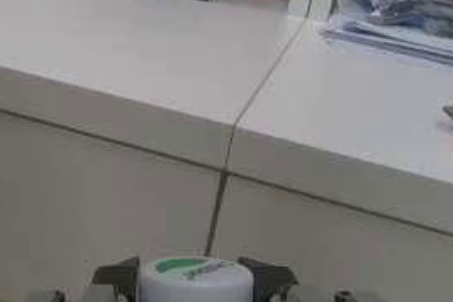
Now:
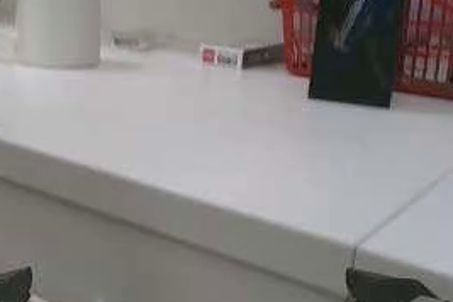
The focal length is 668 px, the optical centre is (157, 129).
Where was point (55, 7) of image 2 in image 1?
out of view
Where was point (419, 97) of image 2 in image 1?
out of view
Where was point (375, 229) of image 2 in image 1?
[244, 110]
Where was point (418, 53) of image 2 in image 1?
out of view
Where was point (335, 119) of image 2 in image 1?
[166, 9]
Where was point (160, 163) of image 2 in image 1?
[26, 51]
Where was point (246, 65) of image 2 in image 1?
out of view
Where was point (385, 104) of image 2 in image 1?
out of view
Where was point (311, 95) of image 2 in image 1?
out of view
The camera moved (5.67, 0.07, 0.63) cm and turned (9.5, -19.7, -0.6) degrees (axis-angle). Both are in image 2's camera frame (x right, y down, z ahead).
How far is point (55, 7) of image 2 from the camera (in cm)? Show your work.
Same point in image 1: out of view, so can't triangulate
Depth by eye ≈ 66.8 cm
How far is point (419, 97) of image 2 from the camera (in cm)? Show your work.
Same point in image 1: out of view, so can't triangulate
Depth by eye ≈ 63.4 cm
